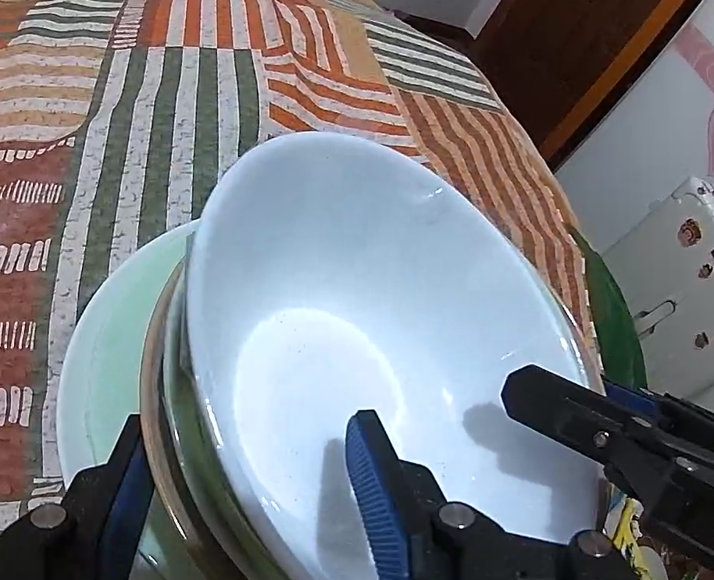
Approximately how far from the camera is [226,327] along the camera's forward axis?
122mm

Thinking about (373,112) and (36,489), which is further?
(373,112)

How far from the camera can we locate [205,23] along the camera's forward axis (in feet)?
1.007

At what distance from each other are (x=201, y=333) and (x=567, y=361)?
135mm

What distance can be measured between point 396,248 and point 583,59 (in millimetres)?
2057

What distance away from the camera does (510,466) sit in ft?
0.502

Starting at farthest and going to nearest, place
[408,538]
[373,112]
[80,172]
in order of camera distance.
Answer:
1. [373,112]
2. [80,172]
3. [408,538]

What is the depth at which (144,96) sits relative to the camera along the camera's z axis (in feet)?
0.803

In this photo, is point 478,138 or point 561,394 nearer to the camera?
point 561,394

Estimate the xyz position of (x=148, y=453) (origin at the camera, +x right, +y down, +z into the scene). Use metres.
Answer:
(-0.043, 0.035, 0.090)

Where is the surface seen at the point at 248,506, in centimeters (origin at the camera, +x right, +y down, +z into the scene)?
(-1.7, 3.5, 7.1)

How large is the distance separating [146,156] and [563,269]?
0.919ft

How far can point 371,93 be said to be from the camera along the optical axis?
34.5 cm

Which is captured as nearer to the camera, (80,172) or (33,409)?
(33,409)

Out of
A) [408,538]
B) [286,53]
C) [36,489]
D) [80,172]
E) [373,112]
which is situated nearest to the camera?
[408,538]

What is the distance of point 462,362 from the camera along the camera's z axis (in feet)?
0.558

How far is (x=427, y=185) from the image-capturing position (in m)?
0.160

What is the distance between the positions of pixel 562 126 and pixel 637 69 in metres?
0.312

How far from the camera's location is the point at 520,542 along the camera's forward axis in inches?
2.97

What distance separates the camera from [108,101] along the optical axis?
24.3cm

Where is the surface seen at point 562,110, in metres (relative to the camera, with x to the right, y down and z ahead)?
(0.926, -0.767, 1.866)

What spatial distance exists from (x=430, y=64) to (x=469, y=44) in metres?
2.096

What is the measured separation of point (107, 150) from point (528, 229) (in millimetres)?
270
